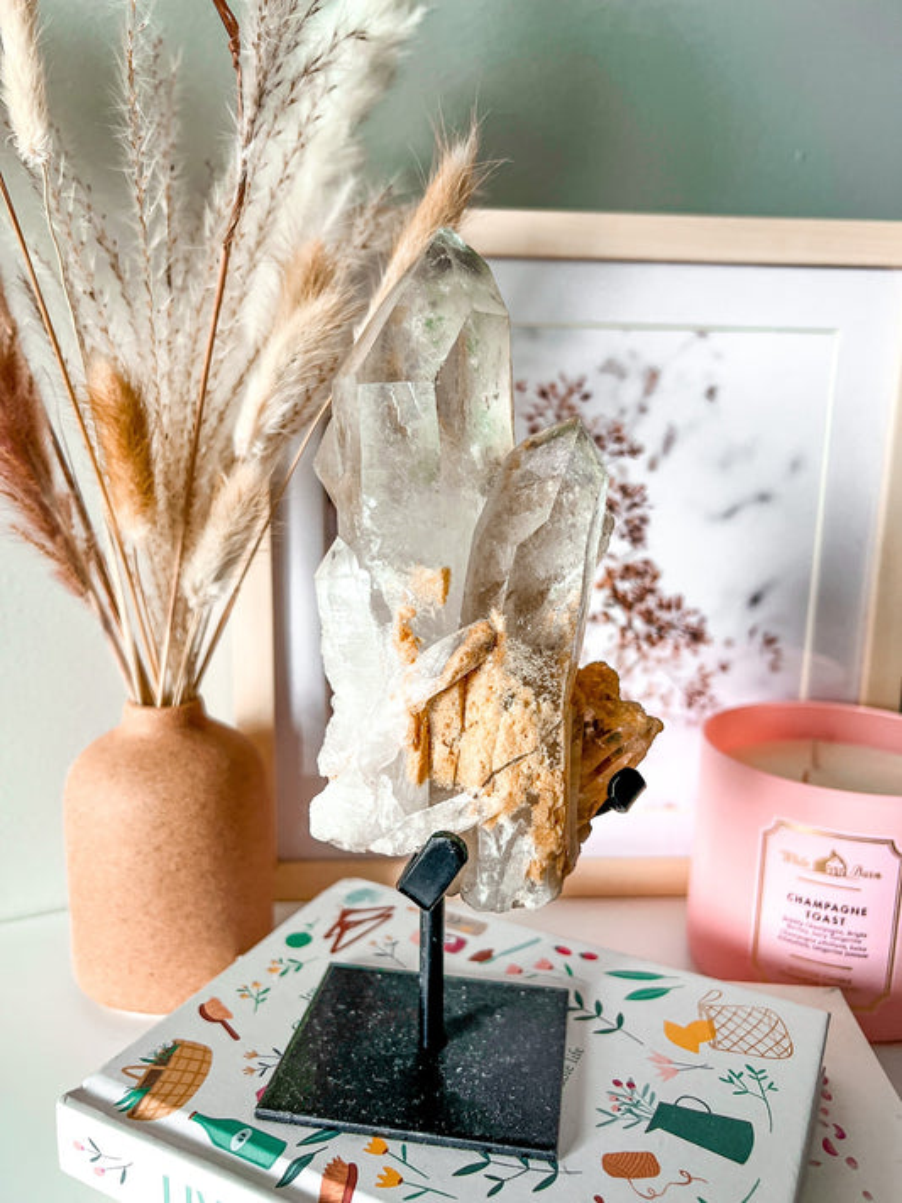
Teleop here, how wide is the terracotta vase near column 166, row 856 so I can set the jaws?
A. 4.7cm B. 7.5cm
B

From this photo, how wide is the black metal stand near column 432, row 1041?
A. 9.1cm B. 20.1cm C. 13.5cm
A

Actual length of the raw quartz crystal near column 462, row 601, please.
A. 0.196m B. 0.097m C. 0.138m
A

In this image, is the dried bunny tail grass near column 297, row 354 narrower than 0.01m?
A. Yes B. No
B

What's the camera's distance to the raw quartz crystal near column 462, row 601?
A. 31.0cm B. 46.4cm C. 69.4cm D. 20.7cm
B

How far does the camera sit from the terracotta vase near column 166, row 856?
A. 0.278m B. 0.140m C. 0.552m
C

